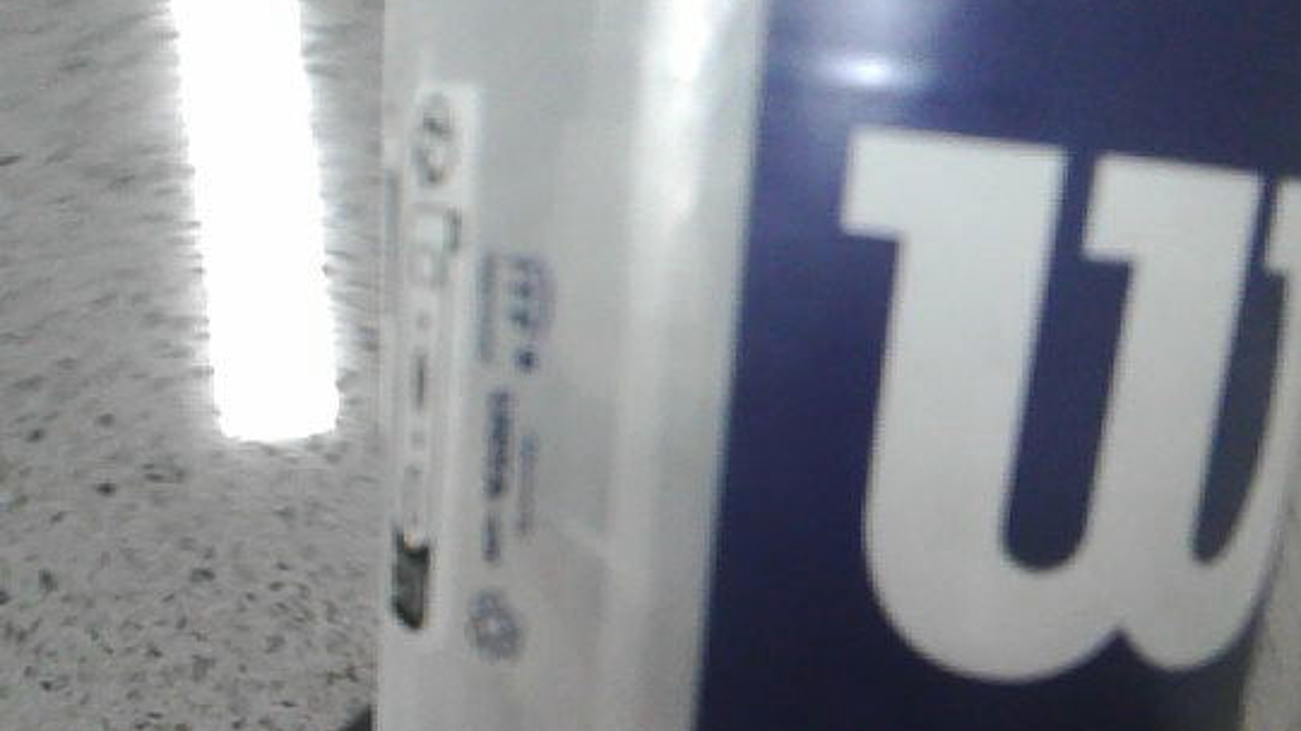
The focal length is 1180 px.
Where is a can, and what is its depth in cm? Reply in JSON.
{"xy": [857, 287], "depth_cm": 6.4}
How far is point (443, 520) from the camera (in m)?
0.075
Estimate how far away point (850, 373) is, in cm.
6.5
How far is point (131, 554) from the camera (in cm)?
18.1
